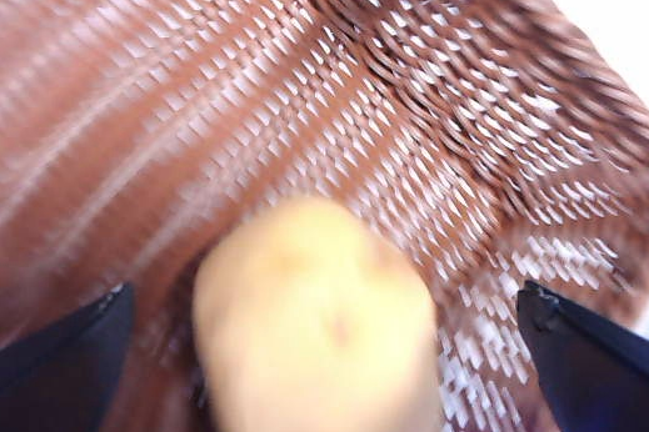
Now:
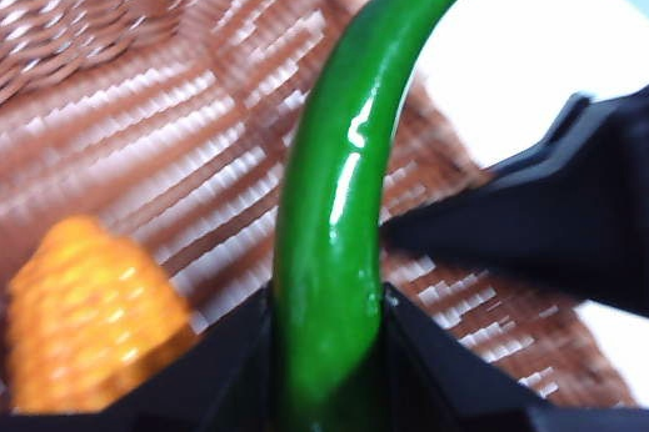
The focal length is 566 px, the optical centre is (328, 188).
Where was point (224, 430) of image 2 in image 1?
on the gripper
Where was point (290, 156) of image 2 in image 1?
moved
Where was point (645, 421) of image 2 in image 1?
on the gripper
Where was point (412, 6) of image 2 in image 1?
out of view
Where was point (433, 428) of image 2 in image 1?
on the gripper
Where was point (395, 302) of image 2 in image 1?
on the gripper
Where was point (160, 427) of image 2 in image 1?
on the gripper
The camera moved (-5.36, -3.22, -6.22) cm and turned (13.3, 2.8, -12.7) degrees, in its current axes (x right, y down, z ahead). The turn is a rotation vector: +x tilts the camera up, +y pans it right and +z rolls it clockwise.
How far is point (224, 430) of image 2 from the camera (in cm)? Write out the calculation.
Match in image 1: it moves with the camera, so can't triangulate
Estimated depth ≈ 7.5 cm
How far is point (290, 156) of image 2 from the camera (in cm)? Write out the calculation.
Match in image 1: it moved, so can't triangulate
Estimated depth ≈ 11.5 cm
